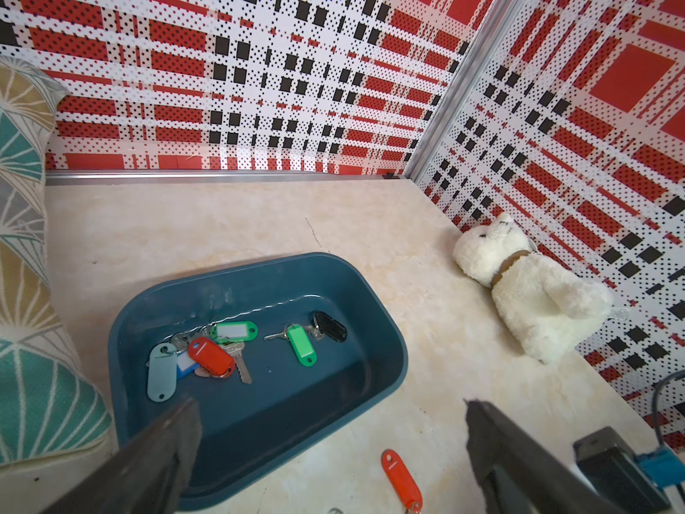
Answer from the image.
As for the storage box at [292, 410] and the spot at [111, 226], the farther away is the spot at [111, 226].
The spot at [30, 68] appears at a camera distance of 310 millimeters.
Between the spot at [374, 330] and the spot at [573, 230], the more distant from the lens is the spot at [573, 230].
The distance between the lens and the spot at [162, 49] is 374 millimeters.
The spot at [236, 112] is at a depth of 485 millimeters.
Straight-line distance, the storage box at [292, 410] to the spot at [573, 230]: 583 millimeters.
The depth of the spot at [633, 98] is 471 millimeters.
